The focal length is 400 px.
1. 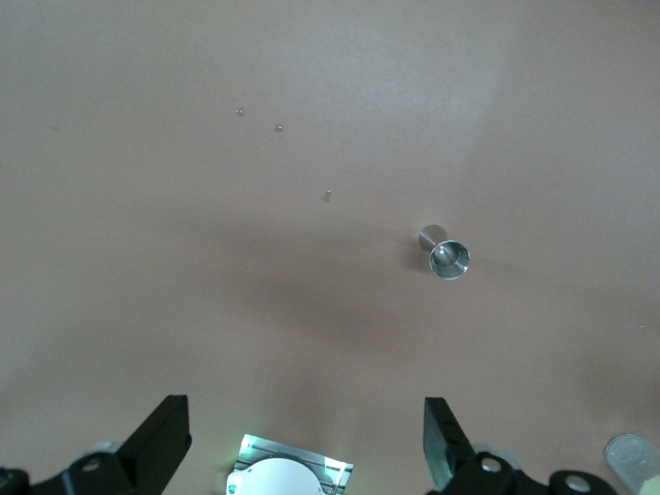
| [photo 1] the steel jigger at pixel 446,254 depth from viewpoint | 497 millimetres |
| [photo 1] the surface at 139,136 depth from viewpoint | 555 millimetres |
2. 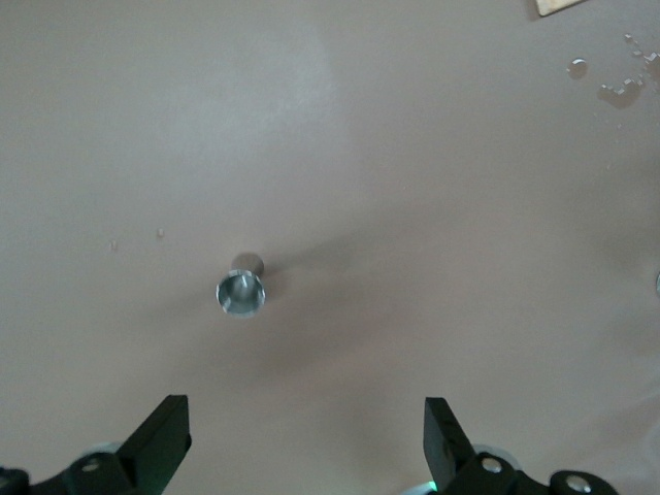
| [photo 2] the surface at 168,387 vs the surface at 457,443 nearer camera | The surface at 457,443 |
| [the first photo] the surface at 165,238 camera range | 594 millimetres |
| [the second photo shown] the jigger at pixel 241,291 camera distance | 503 millimetres |
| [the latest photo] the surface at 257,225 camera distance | 507 millimetres |
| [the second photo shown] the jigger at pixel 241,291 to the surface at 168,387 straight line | 168 millimetres |
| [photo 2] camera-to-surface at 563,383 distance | 636 millimetres |
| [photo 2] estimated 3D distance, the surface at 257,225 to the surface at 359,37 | 263 millimetres |
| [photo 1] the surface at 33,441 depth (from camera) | 702 millimetres |
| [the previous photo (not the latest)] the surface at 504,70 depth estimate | 520 millimetres |
